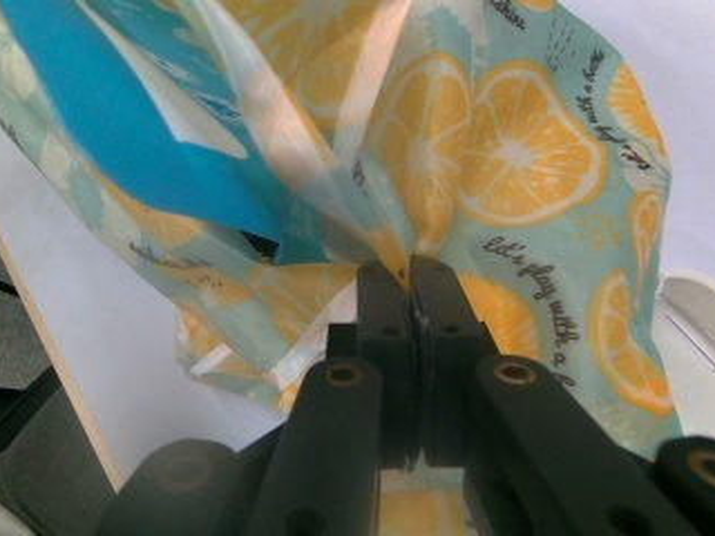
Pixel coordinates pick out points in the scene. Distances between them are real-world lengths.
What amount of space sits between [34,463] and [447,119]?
0.496 meters

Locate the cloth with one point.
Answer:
(510, 168)

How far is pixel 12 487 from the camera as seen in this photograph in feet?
1.435

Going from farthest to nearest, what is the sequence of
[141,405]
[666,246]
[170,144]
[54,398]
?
1. [54,398]
2. [141,405]
3. [666,246]
4. [170,144]

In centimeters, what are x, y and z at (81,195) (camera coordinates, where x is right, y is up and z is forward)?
(-7.6, 2.0, 13.3)

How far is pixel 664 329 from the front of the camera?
254 mm

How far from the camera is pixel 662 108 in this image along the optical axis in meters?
0.278

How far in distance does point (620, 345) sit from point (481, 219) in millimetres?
54

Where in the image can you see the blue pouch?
[121,135]

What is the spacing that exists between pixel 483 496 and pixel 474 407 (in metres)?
0.013

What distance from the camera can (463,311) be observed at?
3.39 inches

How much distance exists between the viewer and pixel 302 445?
0.189 feet

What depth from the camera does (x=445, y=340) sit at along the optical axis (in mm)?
79

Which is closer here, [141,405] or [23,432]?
[141,405]

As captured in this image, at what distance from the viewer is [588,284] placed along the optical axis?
0.138 meters

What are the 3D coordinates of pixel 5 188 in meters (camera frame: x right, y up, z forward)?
(-0.280, 0.063, 0.385)

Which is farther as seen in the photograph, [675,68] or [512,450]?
[675,68]

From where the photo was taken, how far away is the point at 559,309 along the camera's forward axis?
0.449 ft

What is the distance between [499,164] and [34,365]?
1.289 m
